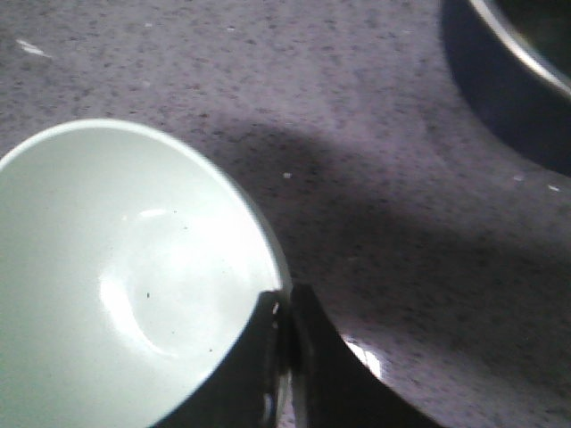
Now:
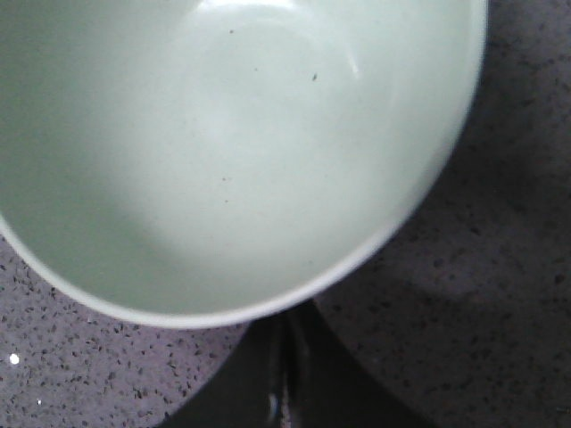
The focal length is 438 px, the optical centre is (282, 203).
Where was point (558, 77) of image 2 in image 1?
[247, 142]
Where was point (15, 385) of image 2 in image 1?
out of view
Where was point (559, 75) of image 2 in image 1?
[247, 141]
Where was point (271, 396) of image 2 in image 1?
on the gripper
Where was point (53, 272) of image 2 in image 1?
out of view
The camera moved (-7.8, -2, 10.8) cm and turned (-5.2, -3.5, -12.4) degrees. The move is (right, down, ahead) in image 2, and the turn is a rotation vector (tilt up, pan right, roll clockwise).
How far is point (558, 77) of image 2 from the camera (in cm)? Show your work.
In image 1: (247, 142)
Lens distortion: small
With the camera's turn undone = (247, 142) rotated by (5.2, 3.5, 12.4) degrees = (292, 98)
Parallax in x = 292 - 558 = -266 px
Pixels from centre = 292 - 282 = 10 px
Depth = (focal length · move right - pixels from centre · move ahead) / parallax = (438 · (-7.8) - 10 · 10.8) / (-266) = (-3416.4 - 108) / (-266) = -3524.4 / (-266) = 13.2 cm
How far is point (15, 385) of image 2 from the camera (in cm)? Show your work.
In image 1: out of view, so can't triangulate
Depth ≈ 17.7 cm
